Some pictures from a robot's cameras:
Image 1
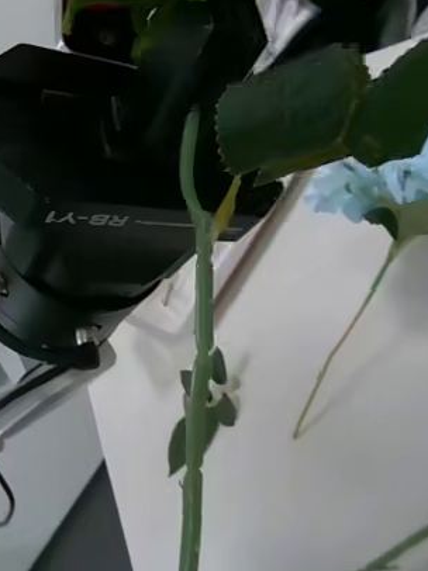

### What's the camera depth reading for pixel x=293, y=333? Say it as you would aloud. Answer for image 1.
fifty-eight centimetres

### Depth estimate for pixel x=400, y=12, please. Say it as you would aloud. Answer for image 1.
one hundred sixty-five centimetres

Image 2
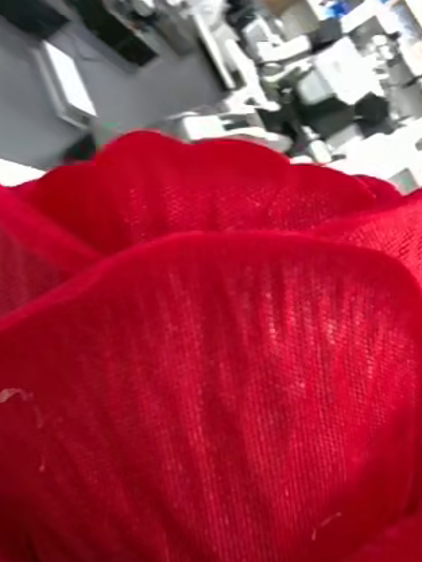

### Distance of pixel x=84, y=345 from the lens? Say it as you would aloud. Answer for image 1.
twenty-six centimetres

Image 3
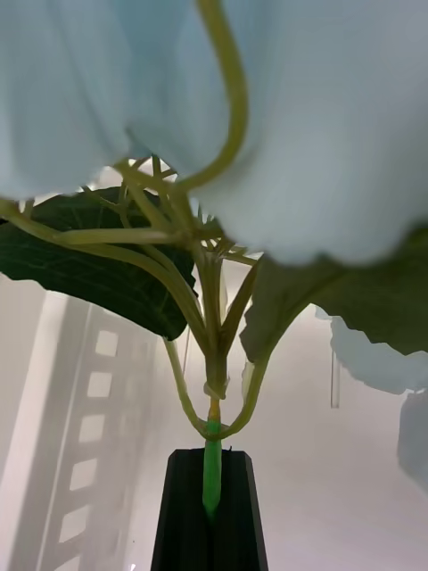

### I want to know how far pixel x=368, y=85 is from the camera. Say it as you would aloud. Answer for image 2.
one hundred ninety-five centimetres

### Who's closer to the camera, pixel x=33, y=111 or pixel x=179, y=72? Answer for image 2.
pixel x=33, y=111

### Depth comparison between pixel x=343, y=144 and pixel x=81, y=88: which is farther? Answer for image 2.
pixel x=81, y=88

